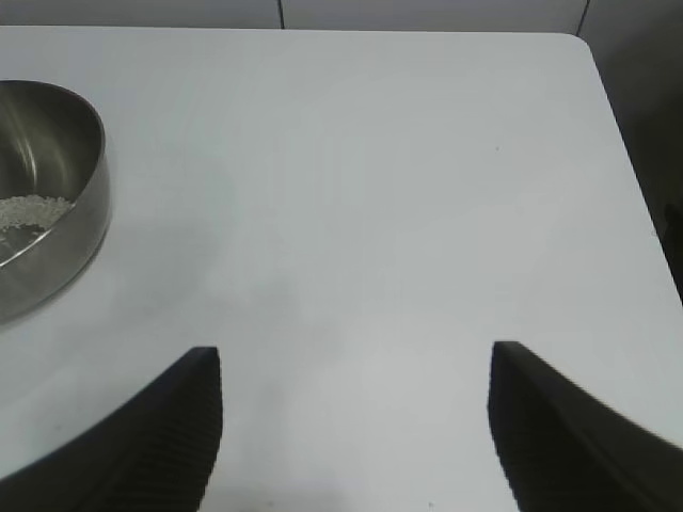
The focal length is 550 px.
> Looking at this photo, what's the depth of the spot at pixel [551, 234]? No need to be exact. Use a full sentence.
The spot at pixel [551, 234] has a depth from the camera of 44 cm.
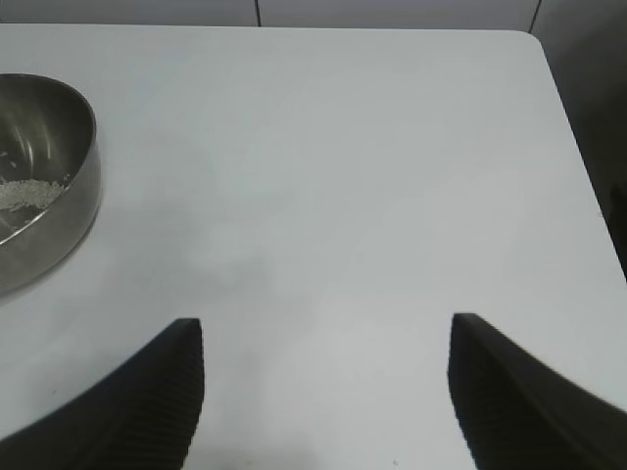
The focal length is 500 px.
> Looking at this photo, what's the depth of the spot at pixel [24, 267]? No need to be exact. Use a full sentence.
The spot at pixel [24, 267] has a depth from the camera of 36 cm.
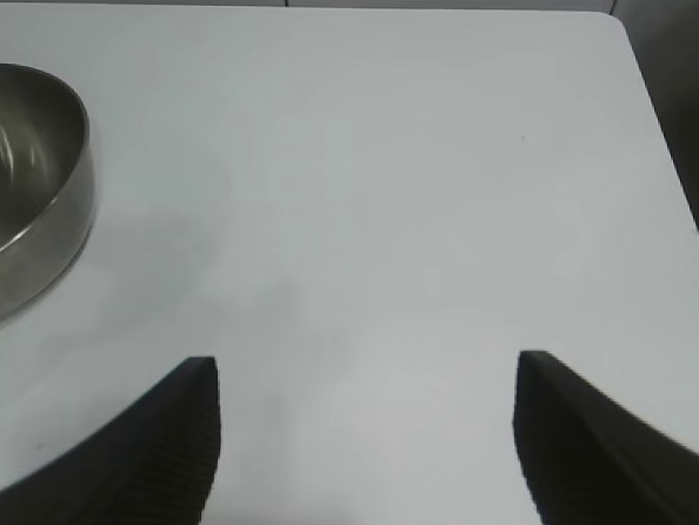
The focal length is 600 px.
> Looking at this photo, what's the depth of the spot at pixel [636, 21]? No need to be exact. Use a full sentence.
The spot at pixel [636, 21] has a depth from the camera of 67 cm.
